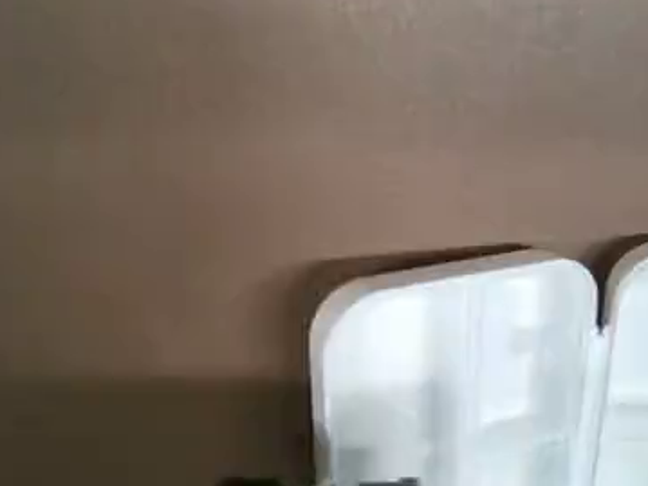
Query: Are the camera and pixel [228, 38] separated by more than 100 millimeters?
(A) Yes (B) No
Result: A
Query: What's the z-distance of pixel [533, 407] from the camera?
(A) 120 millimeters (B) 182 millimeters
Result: B
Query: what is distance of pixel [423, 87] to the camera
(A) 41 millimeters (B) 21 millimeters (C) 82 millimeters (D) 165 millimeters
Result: D
